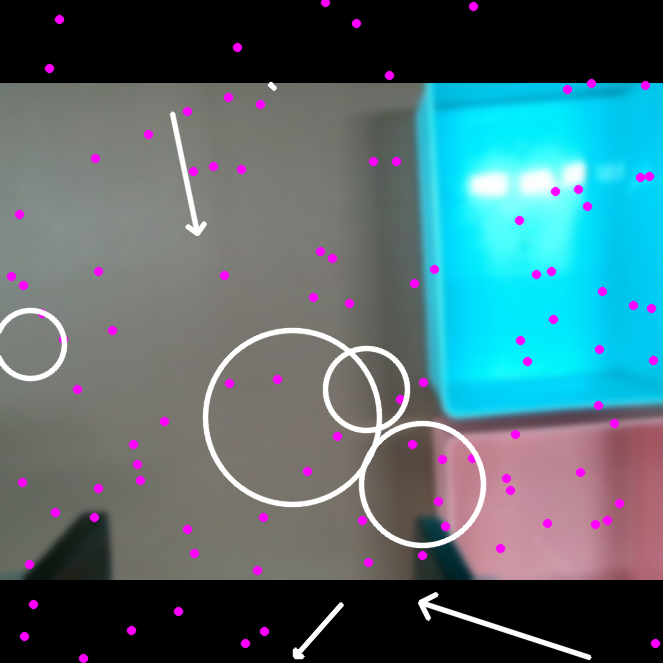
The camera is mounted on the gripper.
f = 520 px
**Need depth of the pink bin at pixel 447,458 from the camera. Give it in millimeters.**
approximately 501mm

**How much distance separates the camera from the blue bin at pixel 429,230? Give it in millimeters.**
approximately 516mm

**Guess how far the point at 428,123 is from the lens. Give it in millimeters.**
approximately 478mm

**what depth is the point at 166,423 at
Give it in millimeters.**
approximately 580mm

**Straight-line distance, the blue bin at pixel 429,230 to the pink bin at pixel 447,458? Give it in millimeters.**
approximately 221mm

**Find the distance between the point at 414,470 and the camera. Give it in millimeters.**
approximately 597mm

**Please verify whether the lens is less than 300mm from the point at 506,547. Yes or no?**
no

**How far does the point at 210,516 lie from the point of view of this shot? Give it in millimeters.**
approximately 593mm

